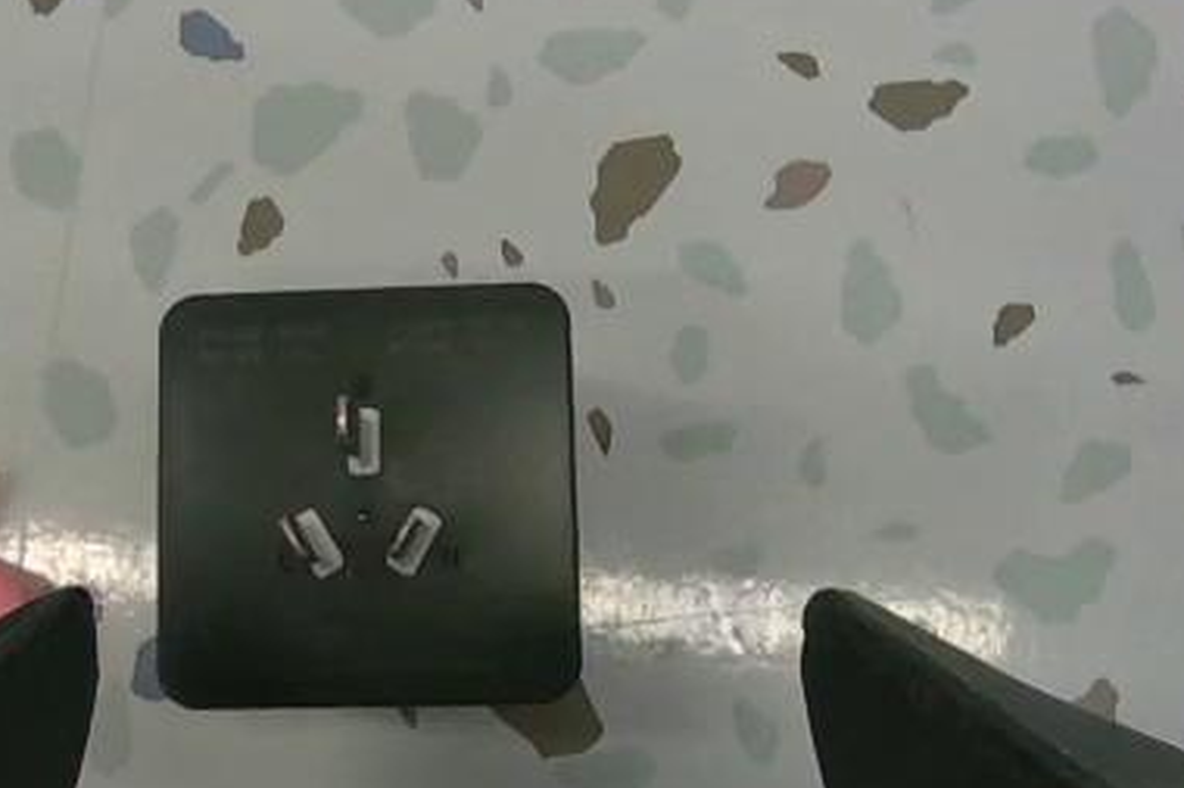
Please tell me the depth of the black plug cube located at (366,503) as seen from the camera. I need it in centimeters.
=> 17.3 centimeters.
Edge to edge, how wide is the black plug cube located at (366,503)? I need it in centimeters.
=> 5.8 centimeters.
